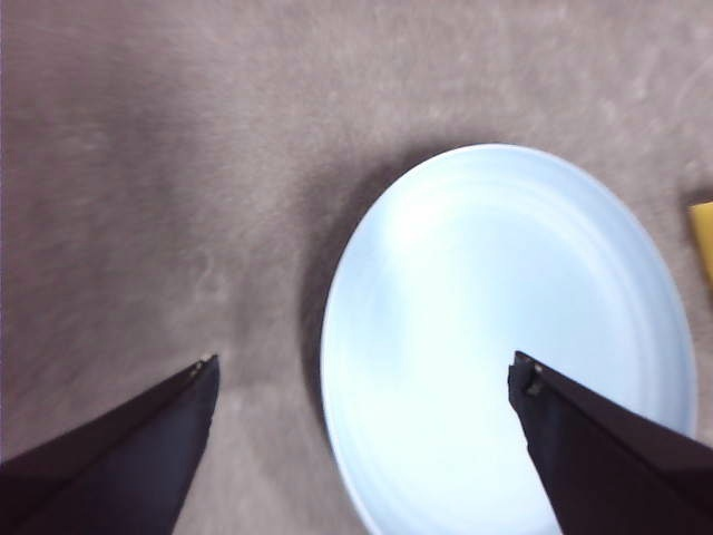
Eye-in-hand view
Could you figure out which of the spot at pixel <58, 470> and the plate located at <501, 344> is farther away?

plate located at <501, 344>

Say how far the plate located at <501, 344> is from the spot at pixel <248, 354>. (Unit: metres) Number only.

0.123

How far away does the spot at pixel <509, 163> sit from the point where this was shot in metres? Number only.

0.264

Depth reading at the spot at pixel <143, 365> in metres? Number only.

0.194

